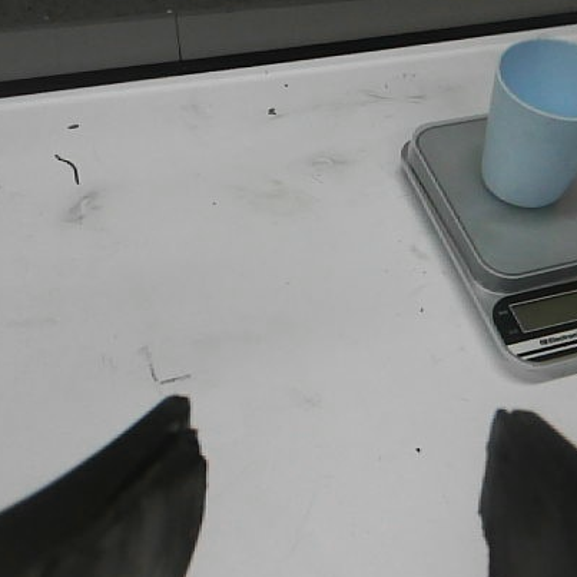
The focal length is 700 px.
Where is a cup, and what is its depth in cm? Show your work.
Pixel: (556, 93)
Endpoints: (519, 205), (573, 43)
Size in the image = √((573 − 519)² + (205 − 43)²) = 171 px
True size ≈ 10.1 cm
Depth = focal length × true size ÷ size in the image = 700 × 10.1 ÷ 171 = 41.3 cm
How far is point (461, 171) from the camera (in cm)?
47.5
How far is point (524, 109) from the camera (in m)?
0.392
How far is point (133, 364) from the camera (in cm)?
40.6
